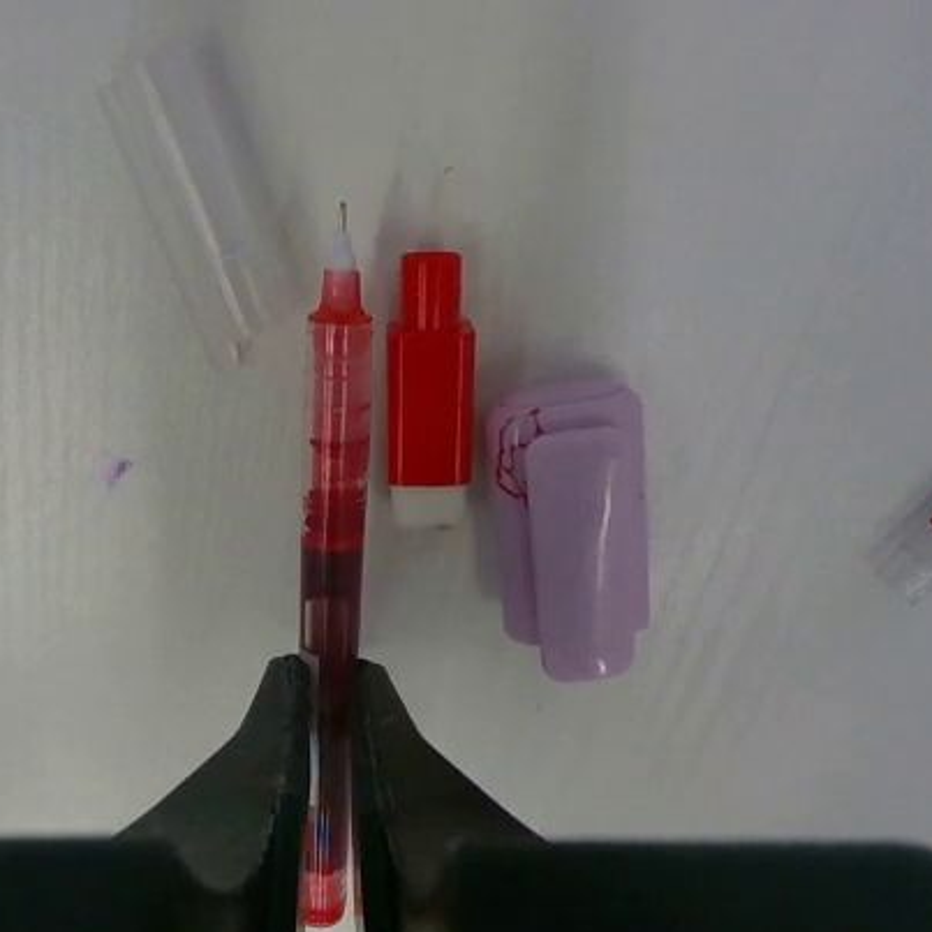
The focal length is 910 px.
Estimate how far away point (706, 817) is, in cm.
17.2
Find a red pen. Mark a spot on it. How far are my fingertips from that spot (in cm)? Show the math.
Where the fingertips would meet: pixel (331, 683), depth: about 14.9 cm
Red pen: pixel (341, 329), depth: about 12.6 cm
Forward = object depth - fingertip depth = 12.6 - 14.9 = -2.3 cm
Right of the fingertips: about 0.2 cm
Down from the fingertips: about -5.2 cm
Distance = sqrt(forward^2 + right^2 + down^2) = sqrt((-2.3)^2 + 0.2^2 + (-5.2)^2) = 5.7 cm
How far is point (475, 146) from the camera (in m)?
0.129
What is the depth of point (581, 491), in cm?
13.1
